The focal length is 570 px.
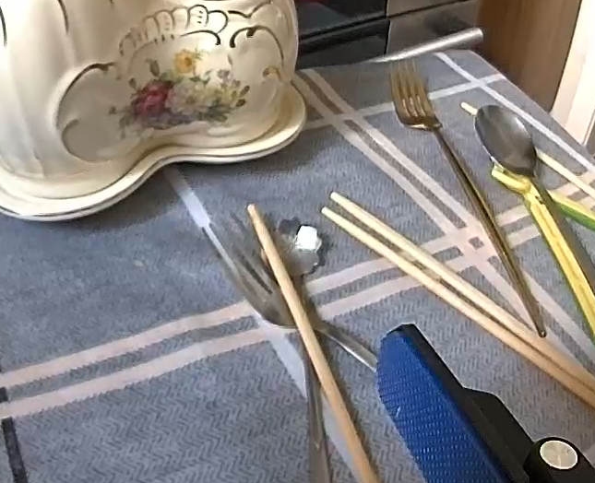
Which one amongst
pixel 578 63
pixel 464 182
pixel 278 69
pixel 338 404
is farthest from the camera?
pixel 578 63

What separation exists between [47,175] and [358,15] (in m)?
0.50

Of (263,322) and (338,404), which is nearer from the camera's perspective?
(338,404)

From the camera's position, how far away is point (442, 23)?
741 millimetres

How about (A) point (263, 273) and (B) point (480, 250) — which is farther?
(B) point (480, 250)

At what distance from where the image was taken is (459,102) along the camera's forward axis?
380 mm

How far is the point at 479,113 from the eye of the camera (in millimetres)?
323

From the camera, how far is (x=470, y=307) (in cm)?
25.3

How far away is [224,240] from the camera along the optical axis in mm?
271

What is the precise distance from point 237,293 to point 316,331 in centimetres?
3.9

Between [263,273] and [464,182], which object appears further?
[464,182]

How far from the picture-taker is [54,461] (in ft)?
0.60

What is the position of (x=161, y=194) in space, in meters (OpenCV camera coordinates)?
(-0.070, -0.024, 0.290)

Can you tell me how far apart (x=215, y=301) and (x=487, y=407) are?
0.559 ft

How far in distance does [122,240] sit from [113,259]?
1.3 cm

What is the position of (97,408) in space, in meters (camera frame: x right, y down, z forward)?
(-0.074, 0.066, 0.203)

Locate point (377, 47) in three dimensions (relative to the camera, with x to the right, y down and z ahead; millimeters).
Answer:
(109, -238, 685)

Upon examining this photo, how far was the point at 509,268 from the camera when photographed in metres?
0.28

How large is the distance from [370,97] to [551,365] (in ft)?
0.71

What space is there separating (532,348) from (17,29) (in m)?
0.25

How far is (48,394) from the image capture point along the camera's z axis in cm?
20.3

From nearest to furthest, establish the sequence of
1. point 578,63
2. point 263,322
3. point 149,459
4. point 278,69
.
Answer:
point 149,459 < point 263,322 < point 278,69 < point 578,63

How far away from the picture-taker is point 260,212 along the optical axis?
0.29 metres
